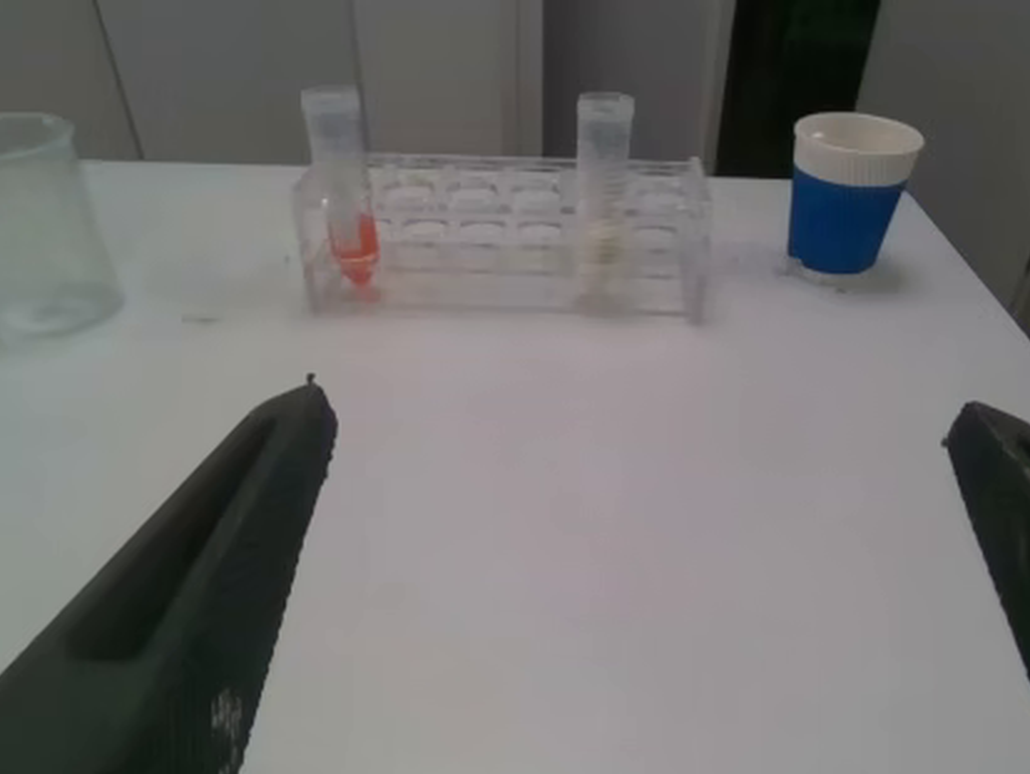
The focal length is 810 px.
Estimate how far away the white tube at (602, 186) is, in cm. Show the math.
Physical size ~ 12.1 cm
Opposite edges: (599, 312), (605, 93)
Apparent size = sqrt((605 - 599)**2 + (312 - 93)**2) = 219 px
Distance = focal length * physical size / apparent size = 810 * 12.1 / 219 = 44.8 cm
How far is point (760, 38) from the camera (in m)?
2.452
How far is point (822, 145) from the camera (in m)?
0.480
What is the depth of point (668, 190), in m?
0.501
